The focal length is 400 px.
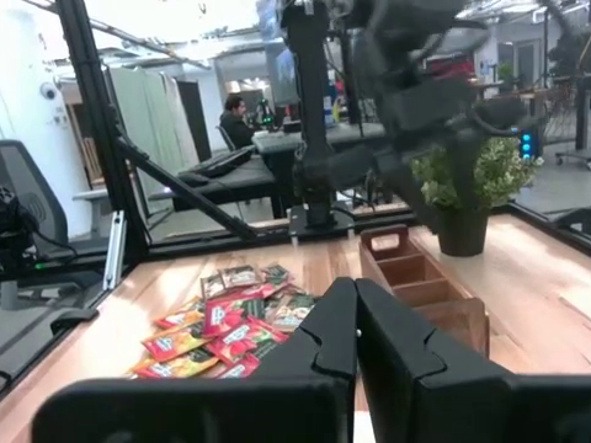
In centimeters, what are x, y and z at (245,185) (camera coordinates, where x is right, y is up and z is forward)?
(-14.2, 10.4, 115.9)

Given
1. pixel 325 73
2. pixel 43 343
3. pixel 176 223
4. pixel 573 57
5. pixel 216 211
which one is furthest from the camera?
pixel 573 57

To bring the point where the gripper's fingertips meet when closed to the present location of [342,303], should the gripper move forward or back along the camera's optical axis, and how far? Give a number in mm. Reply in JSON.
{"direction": "back", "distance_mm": 21}

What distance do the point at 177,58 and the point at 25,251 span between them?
3.528m

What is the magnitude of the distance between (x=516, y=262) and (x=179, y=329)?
1.506 ft

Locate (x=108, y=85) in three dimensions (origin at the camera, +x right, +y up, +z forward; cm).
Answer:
(-34.3, 25.1, 75.1)

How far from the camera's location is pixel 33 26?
355.7 cm

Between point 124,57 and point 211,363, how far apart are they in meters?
4.145

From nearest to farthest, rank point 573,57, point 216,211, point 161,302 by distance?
point 161,302, point 216,211, point 573,57

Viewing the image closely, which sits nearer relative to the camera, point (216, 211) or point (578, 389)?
point (578, 389)

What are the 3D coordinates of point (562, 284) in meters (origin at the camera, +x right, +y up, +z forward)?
(0.326, -0.078, 0.469)

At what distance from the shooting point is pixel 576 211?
1.938 feet

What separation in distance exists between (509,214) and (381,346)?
75.7cm

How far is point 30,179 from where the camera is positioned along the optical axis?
186.6cm

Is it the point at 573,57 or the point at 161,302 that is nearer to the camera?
the point at 161,302

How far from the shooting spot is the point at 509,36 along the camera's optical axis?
10.554 ft

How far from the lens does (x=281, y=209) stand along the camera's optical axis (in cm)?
103.3

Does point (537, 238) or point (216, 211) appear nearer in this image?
point (537, 238)

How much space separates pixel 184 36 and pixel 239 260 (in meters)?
3.719

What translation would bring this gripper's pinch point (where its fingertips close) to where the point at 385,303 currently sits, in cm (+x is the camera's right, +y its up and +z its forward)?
(0.4, 0.1, -2.2)

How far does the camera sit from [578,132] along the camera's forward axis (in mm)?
3321

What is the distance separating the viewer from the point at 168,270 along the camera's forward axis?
28.19 inches

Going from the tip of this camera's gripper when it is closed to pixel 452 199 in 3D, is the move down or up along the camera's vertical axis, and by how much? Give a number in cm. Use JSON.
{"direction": "up", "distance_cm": 4.8}

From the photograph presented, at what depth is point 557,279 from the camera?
48.1 centimetres

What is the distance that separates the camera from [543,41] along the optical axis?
3179 millimetres

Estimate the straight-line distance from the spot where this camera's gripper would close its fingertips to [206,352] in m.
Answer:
0.373

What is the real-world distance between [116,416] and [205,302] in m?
0.546
